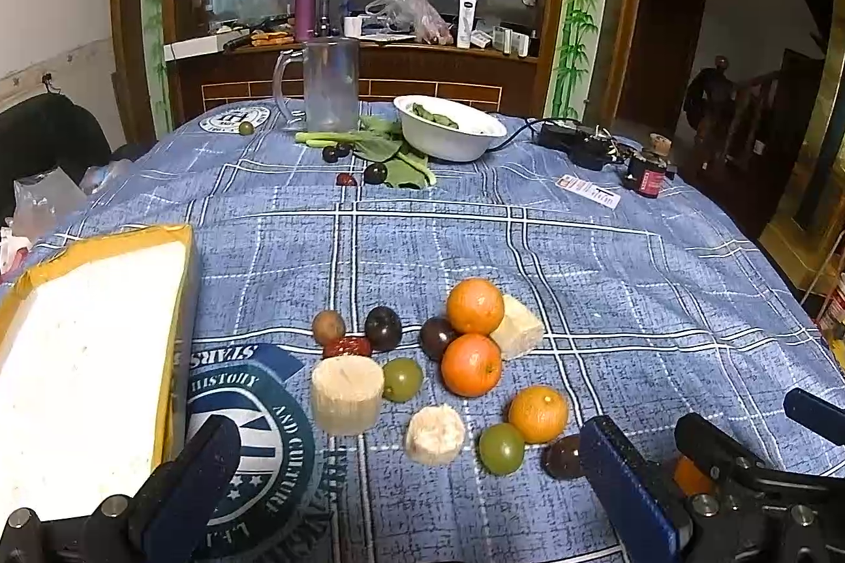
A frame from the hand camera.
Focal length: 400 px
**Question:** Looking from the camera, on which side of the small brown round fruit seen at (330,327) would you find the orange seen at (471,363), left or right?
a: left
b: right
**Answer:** b: right

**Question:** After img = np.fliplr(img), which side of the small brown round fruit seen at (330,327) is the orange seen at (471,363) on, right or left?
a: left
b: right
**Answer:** a: left

